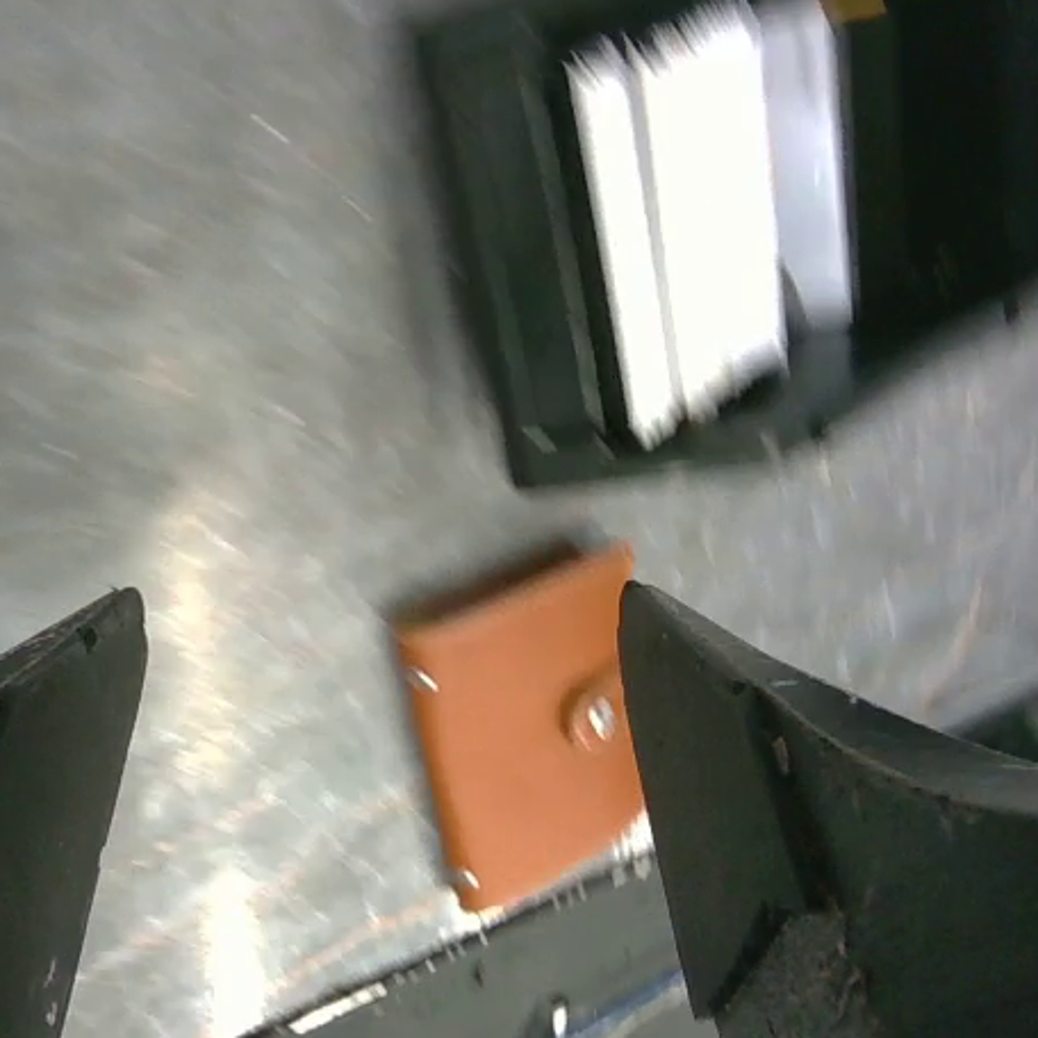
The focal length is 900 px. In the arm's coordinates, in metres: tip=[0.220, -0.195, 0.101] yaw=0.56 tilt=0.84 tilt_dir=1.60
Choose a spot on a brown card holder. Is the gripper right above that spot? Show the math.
Brown card holder: pixel (511, 672)
Where the gripper would land: (204, 524)
Gap right in the picture ≈ 0.089 m
Gap up in the picture ≈ -0.052 m
Picture right, in the arm's axes = (cos(yaw), sin(yaw)) = (cos(0.56), sin(0.56)) = (0.847, 0.531)
Picture up, in the arm's axes = (-sin(yaw), cos(yaw)) = (-0.531, 0.847)
Move = gap right × picture right + gap up × picture up = 0.089 × (0.847, 0.531) + (-0.052) × (-0.531, 0.847) = (0.103, 0.003) m
New position = tip + move = (0.220, -0.195) + (0.103, 0.003) = (0.323, -0.192) m
Distance to move = √(0.103² + 0.003²) = 0.103 m
Lined up (within 0.02 m)? 0.103 ≥ 0.02, so no
